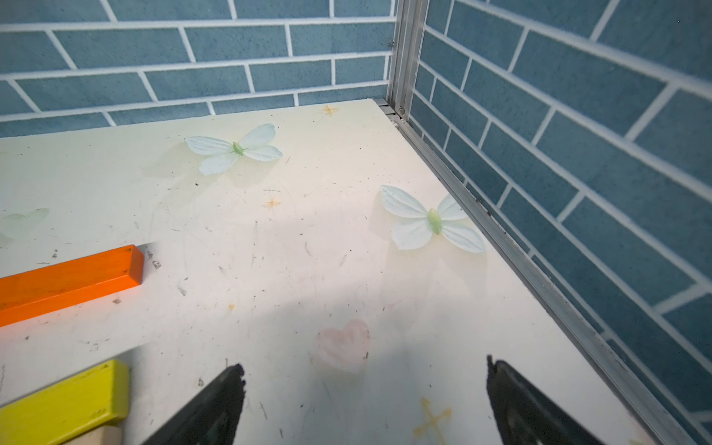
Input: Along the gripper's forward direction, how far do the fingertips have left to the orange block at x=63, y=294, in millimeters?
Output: ~67 millimetres
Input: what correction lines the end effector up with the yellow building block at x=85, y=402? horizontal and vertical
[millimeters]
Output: left: 144 millimetres; down: 44 millimetres
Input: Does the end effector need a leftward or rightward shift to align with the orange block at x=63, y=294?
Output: left
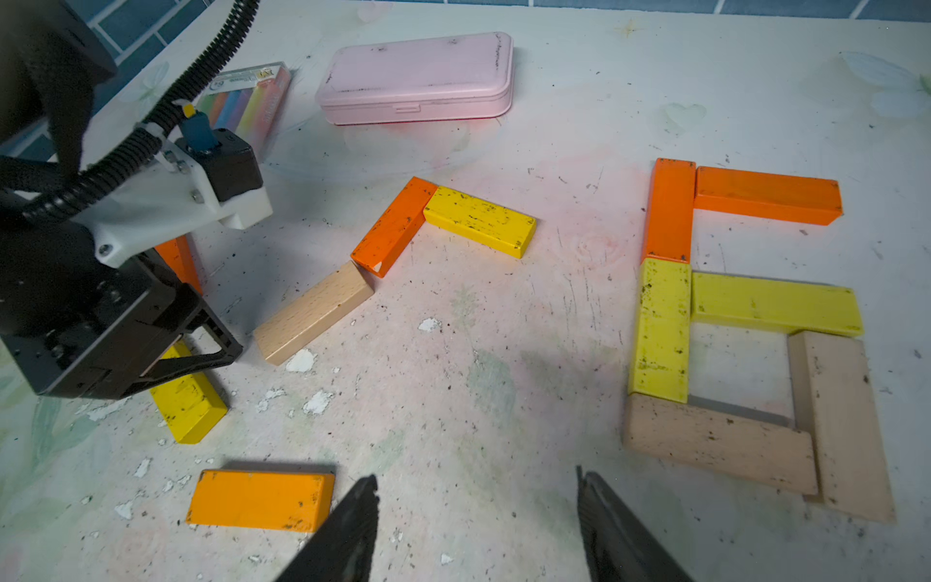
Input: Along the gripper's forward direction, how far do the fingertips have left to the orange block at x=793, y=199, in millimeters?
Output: ~176 millimetres
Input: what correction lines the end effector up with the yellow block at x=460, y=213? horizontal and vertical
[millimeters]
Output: left: 10 millimetres; up: 29 millimetres
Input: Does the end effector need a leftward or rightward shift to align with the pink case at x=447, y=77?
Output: left
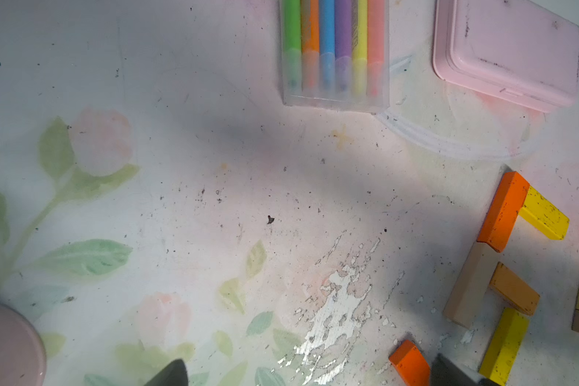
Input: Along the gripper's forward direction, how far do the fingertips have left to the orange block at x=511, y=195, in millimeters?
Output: ~206 millimetres
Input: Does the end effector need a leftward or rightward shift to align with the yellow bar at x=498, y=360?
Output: right
